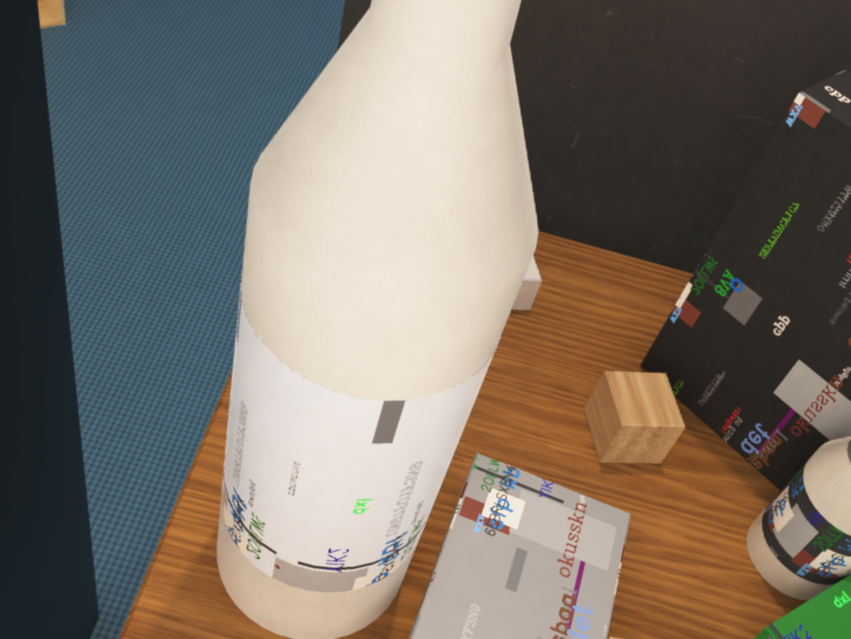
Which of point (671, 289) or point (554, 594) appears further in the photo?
point (671, 289)

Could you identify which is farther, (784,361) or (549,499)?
(784,361)

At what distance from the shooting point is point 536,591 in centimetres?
36.4

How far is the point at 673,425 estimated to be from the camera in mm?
425

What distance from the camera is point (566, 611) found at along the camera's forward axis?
36.1 centimetres

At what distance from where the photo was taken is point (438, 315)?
227 millimetres

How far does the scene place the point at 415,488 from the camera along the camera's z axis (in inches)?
11.50

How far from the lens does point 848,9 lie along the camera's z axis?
0.504m

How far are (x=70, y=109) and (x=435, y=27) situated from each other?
1.569 m

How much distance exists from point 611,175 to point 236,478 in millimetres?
373

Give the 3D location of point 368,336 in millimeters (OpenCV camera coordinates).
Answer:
(-14, 4, 230)

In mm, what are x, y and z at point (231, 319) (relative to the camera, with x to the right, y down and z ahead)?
(-281, 1, 1374)

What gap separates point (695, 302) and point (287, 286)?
0.877 feet

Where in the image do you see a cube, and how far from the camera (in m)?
(633, 417), 0.423 m

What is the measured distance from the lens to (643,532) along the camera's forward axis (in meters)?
0.420

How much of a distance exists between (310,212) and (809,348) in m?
0.272

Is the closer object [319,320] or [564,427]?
[319,320]

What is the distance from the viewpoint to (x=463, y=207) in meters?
0.216
